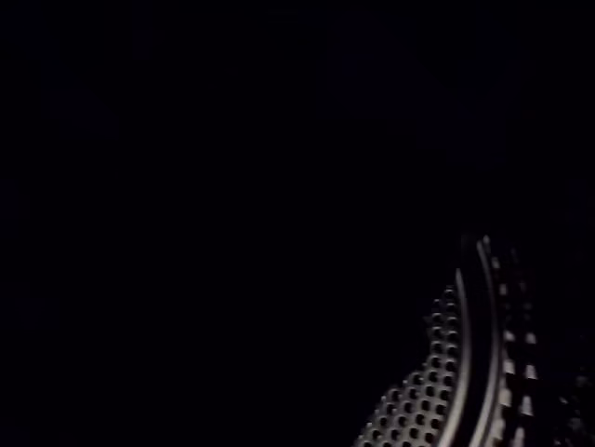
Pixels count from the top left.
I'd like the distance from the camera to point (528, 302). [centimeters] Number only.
12.5
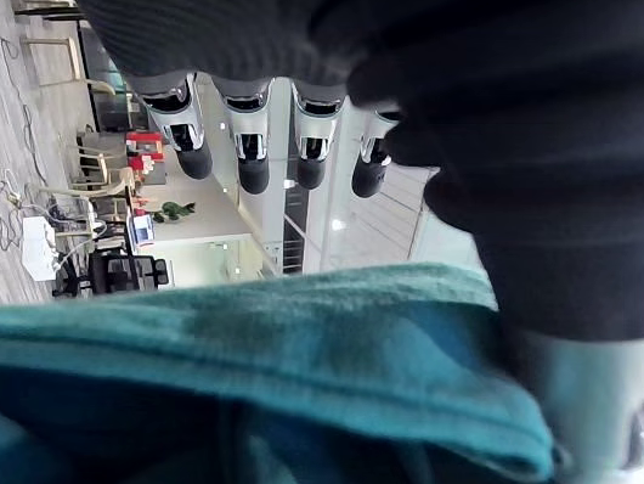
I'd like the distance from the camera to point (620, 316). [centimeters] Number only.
6.3
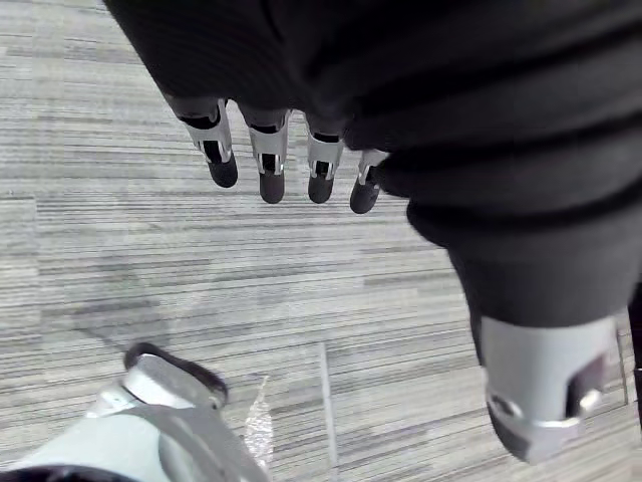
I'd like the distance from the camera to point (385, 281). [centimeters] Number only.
64.3
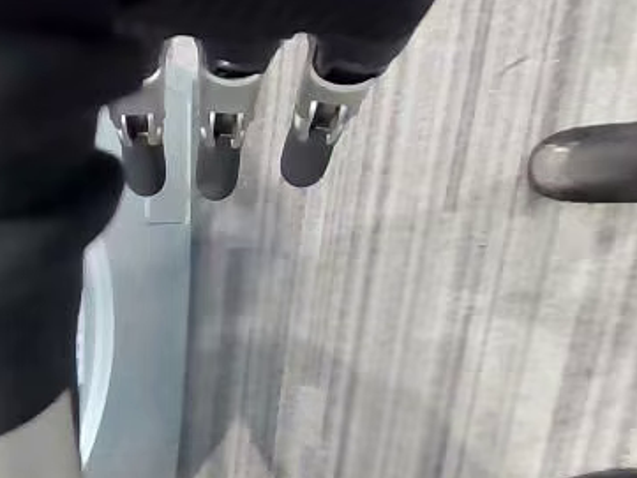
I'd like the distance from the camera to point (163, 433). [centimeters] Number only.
63.7
